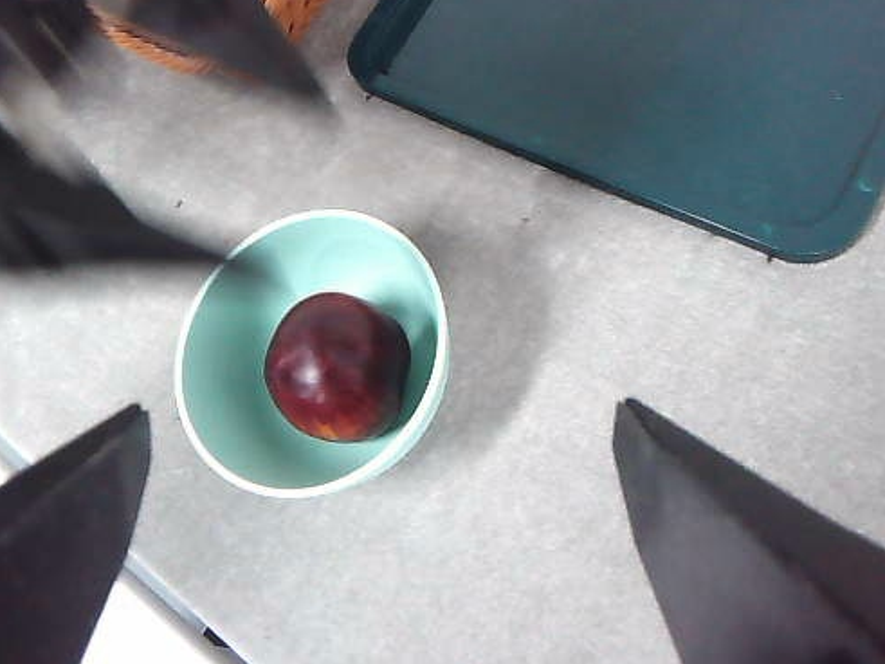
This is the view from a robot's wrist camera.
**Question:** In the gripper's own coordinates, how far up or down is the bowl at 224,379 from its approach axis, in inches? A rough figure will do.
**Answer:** down by 5 inches

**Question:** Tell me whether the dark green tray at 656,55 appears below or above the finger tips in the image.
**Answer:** above

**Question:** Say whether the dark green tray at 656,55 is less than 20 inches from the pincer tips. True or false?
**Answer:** true

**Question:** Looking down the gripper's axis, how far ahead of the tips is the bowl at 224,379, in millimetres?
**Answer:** 226 millimetres

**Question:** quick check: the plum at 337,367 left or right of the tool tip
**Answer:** left

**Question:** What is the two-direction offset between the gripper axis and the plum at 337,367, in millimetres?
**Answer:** left by 18 millimetres; down by 95 millimetres

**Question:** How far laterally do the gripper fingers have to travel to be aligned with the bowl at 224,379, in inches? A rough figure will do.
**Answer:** left by 3 inches

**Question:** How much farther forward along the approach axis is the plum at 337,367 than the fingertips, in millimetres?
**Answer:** 178 millimetres

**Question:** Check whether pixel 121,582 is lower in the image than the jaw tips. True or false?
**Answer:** true

